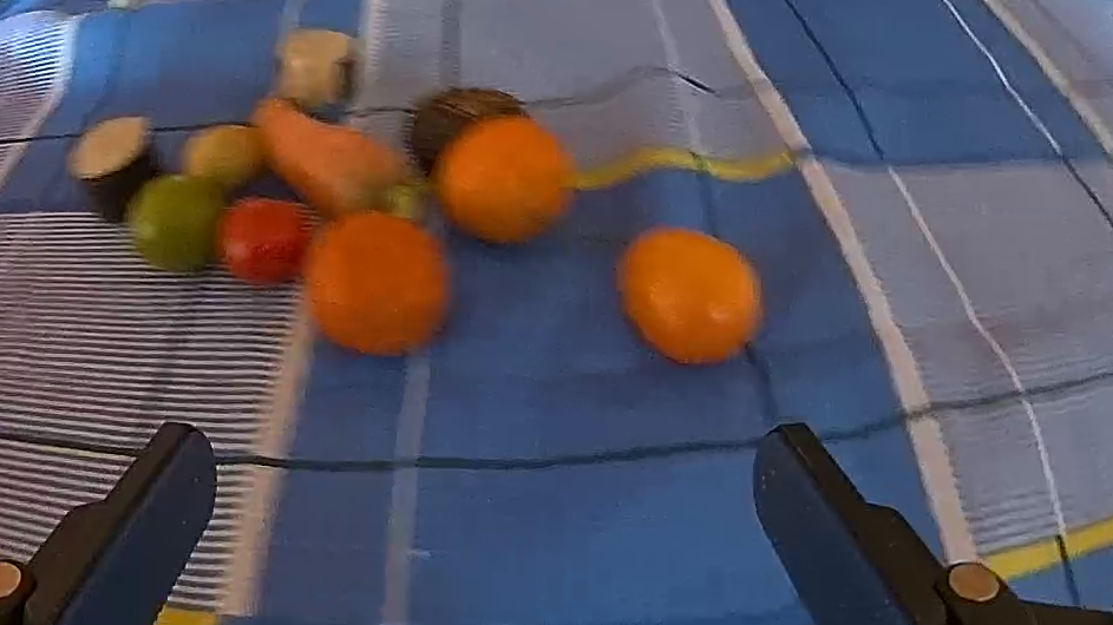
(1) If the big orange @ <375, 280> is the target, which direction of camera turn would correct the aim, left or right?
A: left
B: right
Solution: A
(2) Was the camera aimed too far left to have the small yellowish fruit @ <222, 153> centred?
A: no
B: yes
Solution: A
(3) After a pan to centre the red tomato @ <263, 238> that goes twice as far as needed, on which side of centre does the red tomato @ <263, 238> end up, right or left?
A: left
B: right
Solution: B
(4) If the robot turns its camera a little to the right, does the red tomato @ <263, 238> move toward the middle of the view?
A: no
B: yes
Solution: A
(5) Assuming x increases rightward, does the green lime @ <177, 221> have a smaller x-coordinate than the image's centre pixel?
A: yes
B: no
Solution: A
